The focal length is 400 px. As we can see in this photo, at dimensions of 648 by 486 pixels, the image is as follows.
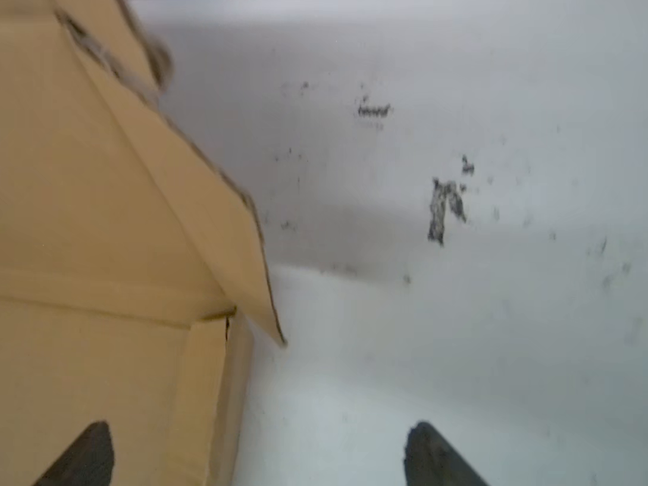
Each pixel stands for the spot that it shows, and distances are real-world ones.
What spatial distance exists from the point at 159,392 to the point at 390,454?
13.6cm

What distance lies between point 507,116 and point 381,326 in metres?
0.180

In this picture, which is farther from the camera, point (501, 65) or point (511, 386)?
point (501, 65)

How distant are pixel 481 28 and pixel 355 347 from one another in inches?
10.86

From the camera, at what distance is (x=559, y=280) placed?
0.879 feet

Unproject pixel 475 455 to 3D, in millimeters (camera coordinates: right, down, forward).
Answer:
(75, 101, 230)

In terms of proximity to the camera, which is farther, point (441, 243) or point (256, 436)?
point (441, 243)

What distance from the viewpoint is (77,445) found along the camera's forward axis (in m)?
0.078

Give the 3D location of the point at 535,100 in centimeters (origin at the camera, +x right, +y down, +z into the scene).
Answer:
(15.5, -10.1, 32.3)

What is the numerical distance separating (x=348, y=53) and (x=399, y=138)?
96mm

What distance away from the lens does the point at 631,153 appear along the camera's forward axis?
0.303 metres

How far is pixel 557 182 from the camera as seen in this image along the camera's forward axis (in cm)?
29.5

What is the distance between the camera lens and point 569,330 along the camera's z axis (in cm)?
25.7

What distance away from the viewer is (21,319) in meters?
0.257

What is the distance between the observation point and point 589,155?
303 mm

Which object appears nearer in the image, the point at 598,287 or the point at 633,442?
the point at 633,442

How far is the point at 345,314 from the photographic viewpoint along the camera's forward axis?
0.259 meters

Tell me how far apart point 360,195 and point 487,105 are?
0.121 meters

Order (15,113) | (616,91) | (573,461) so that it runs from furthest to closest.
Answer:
1. (616,91)
2. (573,461)
3. (15,113)

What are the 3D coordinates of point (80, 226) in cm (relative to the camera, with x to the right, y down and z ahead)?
(-11.0, -0.7, 16.6)

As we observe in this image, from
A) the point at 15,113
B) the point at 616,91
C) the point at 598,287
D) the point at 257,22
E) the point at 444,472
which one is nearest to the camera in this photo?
the point at 444,472

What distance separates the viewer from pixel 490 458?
23.0 centimetres

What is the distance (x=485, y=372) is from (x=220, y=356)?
0.486 ft
